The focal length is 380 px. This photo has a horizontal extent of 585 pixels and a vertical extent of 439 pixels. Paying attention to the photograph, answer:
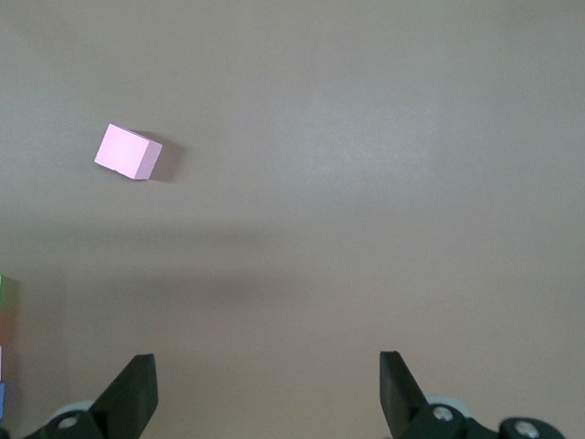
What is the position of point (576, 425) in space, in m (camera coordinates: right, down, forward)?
(0.489, 0.354, 0.647)

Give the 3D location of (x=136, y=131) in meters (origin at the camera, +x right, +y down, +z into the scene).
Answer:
(-0.245, -0.138, 0.595)

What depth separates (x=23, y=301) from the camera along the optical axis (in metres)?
0.629

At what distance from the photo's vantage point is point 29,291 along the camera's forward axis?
627 millimetres

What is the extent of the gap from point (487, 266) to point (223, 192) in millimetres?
444

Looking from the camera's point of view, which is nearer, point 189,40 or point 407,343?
point 189,40

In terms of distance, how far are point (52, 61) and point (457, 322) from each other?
0.768 meters

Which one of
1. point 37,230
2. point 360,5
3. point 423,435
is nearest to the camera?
point 423,435

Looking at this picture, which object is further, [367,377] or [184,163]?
[367,377]

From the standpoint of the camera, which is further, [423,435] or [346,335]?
[346,335]

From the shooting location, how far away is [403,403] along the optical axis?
0.383ft

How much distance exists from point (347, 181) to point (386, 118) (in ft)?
0.376

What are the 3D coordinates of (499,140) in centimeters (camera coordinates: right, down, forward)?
(32.6, -12.4, 59.2)

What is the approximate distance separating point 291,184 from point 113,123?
29.5cm

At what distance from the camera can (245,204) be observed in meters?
0.608

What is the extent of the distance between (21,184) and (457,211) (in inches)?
27.61

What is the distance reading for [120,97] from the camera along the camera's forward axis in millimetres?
589

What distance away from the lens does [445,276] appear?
2.031ft

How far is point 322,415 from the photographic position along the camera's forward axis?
0.649 m

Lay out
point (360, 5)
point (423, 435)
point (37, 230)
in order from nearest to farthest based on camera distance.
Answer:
point (423, 435) < point (360, 5) < point (37, 230)

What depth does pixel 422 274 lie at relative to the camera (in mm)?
619

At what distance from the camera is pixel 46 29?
578 mm

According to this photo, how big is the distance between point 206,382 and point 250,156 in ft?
1.268
